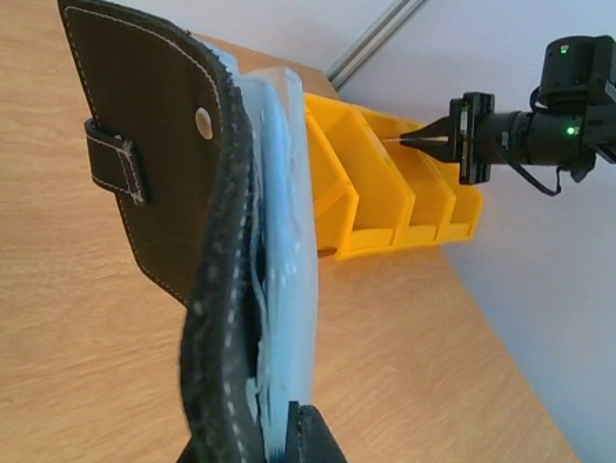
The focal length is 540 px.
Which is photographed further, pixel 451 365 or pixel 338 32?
pixel 338 32

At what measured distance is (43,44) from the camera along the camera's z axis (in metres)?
0.46

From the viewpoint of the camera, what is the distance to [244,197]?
72 mm

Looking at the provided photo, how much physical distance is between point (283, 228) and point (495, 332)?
0.75 meters

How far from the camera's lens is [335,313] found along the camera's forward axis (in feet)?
1.73

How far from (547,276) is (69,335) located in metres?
0.65

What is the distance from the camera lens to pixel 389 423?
485mm

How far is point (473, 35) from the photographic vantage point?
810 millimetres

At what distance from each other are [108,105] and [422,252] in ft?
2.11

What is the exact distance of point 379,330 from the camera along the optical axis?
565mm

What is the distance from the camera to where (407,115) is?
878 millimetres

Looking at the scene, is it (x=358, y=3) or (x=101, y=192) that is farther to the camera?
(x=358, y=3)

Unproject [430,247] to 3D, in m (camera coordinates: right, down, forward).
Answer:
(0.172, 0.023, 0.781)

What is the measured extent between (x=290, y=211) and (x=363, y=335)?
469 millimetres

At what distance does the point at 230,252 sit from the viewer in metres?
0.06

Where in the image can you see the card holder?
(215, 208)

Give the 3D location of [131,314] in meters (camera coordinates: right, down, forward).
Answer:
(-0.121, 0.057, 0.360)

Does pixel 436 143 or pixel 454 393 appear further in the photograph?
pixel 436 143
